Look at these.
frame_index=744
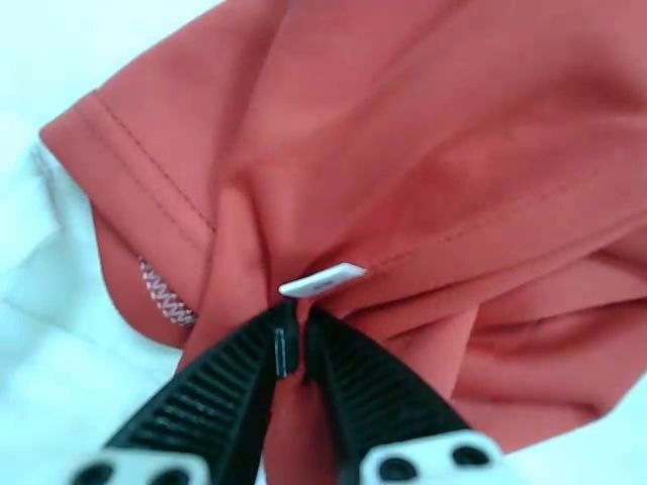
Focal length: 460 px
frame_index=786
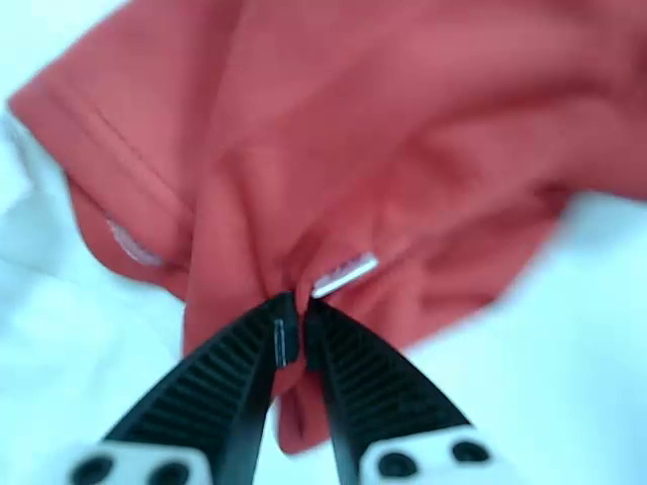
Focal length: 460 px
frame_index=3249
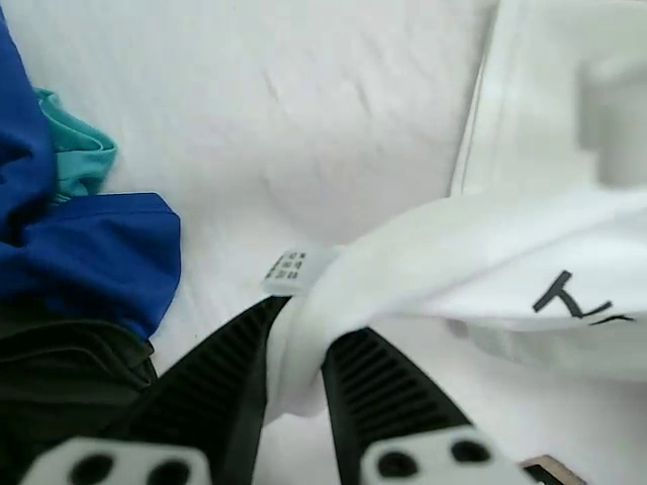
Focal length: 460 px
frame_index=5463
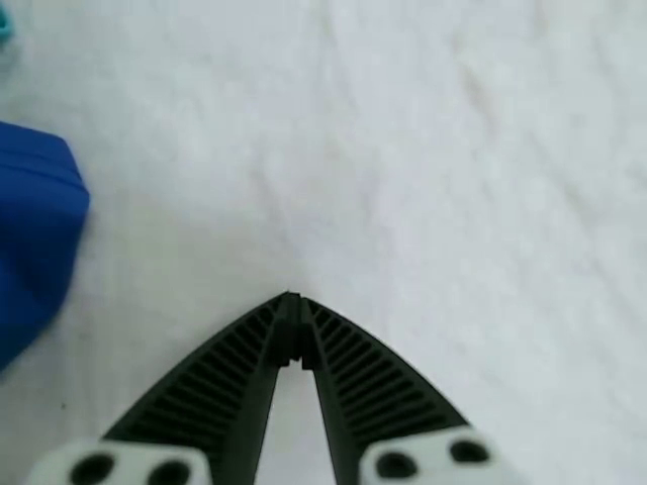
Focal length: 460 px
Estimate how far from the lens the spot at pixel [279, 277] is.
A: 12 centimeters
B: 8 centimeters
A
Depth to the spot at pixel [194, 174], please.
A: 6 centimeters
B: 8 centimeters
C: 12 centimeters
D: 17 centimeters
C
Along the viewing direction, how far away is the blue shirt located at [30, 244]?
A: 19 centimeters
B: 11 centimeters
B
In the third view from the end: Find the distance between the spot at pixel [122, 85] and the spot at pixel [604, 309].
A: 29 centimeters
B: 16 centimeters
B
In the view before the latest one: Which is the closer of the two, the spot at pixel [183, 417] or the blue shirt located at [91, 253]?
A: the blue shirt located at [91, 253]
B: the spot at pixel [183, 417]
B
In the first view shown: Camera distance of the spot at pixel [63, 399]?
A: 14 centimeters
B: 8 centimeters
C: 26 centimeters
A
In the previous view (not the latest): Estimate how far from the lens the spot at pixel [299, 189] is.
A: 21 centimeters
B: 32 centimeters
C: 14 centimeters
A
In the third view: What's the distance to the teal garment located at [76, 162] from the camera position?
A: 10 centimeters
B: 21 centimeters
B
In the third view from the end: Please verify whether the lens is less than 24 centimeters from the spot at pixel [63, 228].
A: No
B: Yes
B
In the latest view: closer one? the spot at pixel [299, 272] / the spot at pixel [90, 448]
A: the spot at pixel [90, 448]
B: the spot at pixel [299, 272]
A
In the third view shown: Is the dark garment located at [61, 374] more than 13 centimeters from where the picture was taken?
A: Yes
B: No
A
